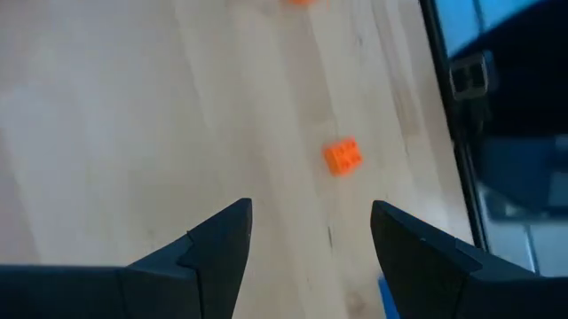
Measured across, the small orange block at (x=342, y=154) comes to 4 cm.
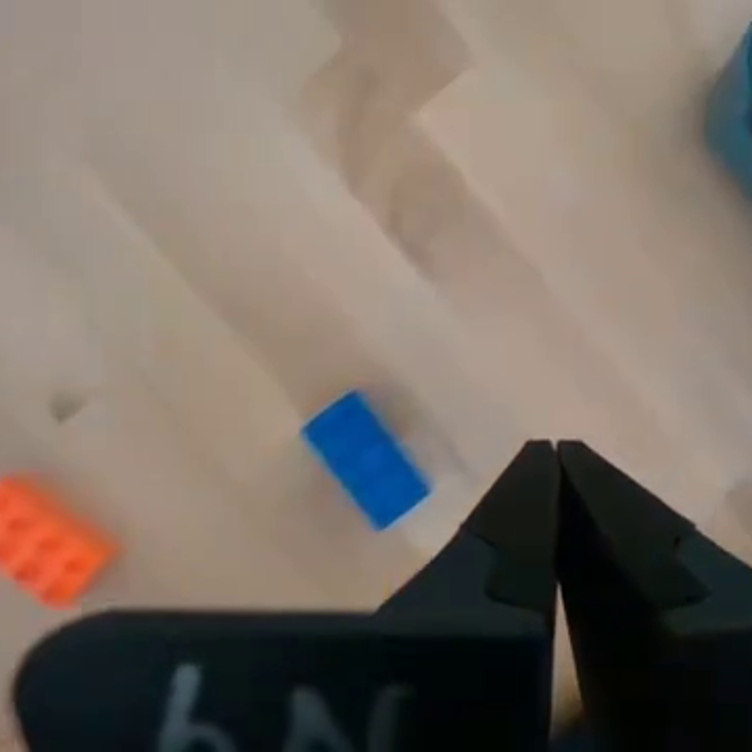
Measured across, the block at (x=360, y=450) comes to 3 cm.
